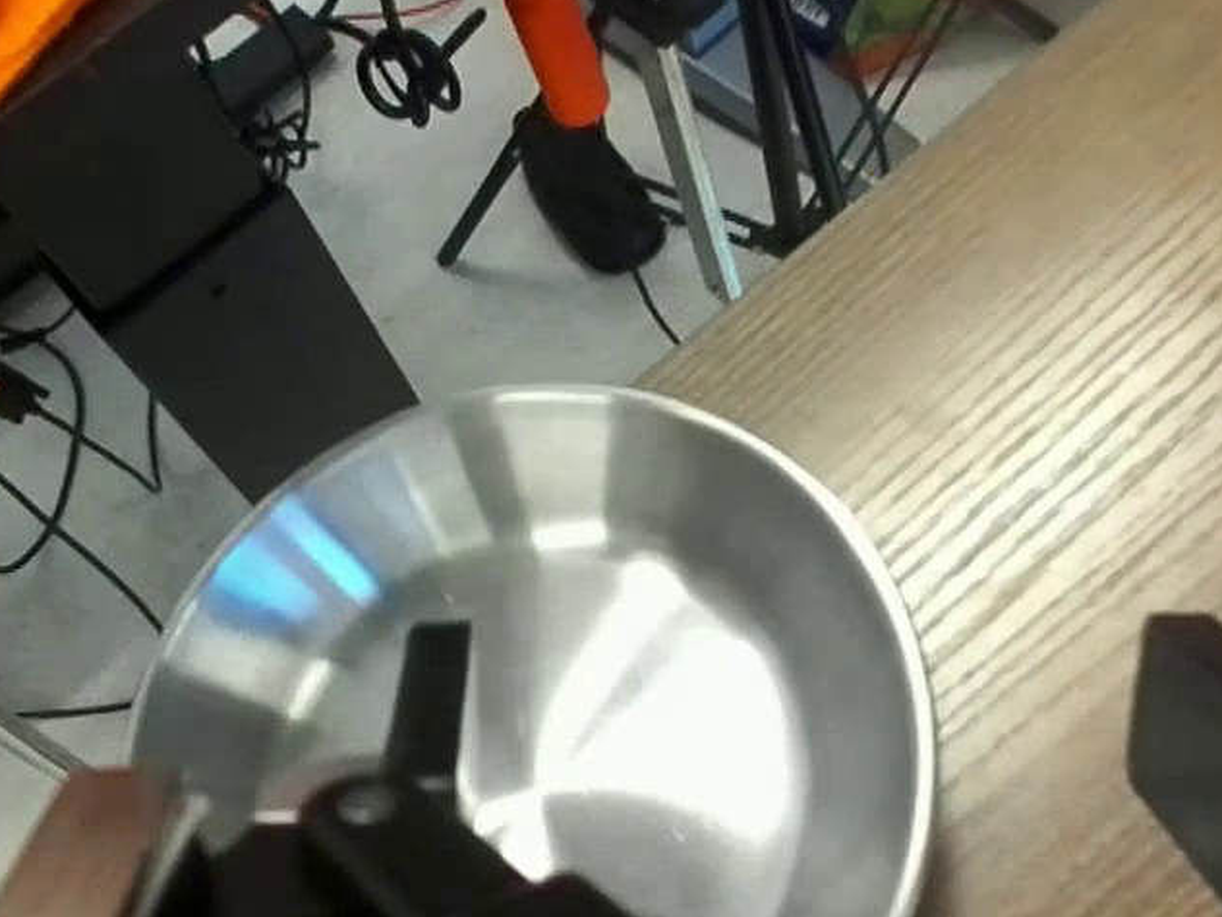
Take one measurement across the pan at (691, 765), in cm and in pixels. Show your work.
Real span: about 13.5 cm
Edge pixels: (218, 555), (932, 763)
Span in pixels = sqrt((932 - 218)^2 + (763 - 555)^2) = 744 px
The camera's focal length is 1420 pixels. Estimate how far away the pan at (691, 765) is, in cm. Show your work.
Depth = focal length * real span / span in pixels = 1420 * 13.5 / 744 = 25.8 cm
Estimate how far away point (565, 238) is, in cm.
123.1
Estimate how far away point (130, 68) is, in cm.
32.4
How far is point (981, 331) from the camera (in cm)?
28.1
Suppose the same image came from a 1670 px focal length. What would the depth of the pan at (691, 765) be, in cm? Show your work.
Depth = focal length * real span / span in pixels = 1670 * 13.5 / 744 = 30.3 cm
